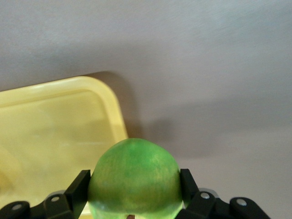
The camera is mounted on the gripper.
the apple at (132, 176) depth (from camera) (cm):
12.9
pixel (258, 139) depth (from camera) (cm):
24.4
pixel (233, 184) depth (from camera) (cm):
27.9
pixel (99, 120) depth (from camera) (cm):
22.8
